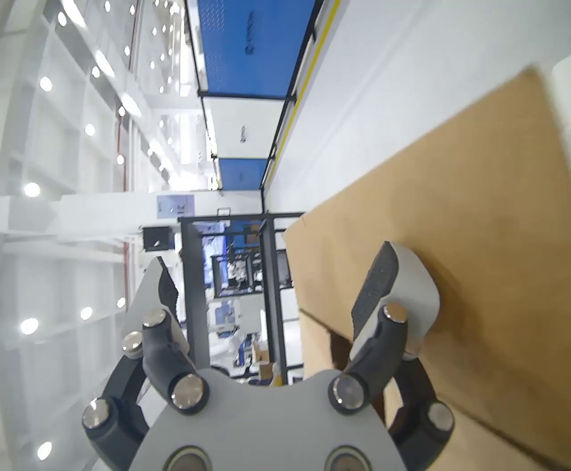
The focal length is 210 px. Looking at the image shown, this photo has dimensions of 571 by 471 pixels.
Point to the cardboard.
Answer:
(447, 215)

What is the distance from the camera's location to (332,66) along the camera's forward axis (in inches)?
70.54

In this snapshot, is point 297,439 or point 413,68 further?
point 413,68

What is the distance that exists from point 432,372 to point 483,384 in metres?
0.025

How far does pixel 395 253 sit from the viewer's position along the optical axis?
0.089m

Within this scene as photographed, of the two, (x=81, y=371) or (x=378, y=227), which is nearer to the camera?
(x=378, y=227)

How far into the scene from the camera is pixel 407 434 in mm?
61

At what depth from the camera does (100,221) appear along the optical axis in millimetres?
3247

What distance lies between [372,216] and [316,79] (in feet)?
8.170

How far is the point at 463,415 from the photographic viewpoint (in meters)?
0.083

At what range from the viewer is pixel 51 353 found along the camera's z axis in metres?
2.868

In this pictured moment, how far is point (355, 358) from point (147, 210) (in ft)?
13.428

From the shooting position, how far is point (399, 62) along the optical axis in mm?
1098

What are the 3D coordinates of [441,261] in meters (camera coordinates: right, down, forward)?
(0.065, 0.012, 0.087)

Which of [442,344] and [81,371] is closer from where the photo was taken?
[442,344]

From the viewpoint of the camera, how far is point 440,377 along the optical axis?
0.094m

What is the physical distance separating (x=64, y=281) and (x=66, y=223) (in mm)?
1061

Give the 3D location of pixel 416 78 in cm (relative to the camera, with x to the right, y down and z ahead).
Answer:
(65.9, -75.1, 100.8)
